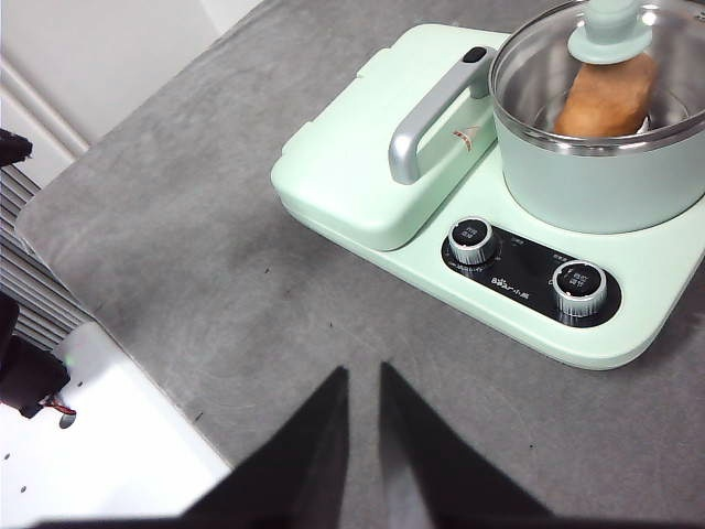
From the point at (440, 314), how far is the point at (31, 117), in cm?
approx. 139.8 centimetres
does the point at (440, 314) sit further than 30 centimetres away from the lens
yes
How far is the point at (606, 380) from where the picture was taken, in cm?
approx. 35.8 centimetres
Quick one: how much further out is the point at (50, 35) than the point at (550, 324), in cm?
approx. 95.1 centimetres
Is the point at (323, 147) at a shallower depth than the point at (31, 117)?
yes
